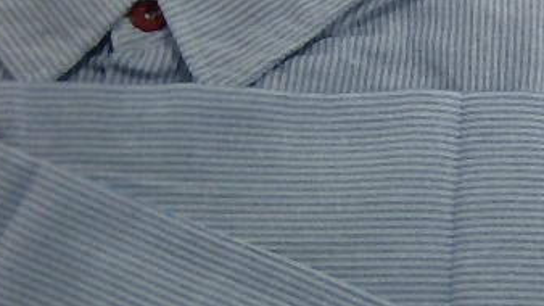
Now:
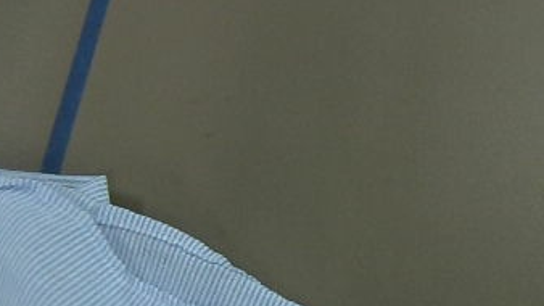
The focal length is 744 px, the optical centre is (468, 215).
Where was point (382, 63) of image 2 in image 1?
out of view
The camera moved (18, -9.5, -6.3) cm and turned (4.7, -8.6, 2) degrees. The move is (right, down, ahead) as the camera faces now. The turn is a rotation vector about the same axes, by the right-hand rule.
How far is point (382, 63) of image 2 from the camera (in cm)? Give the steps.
In image 1: out of view, so can't triangulate
Estimated depth ≈ 36.4 cm
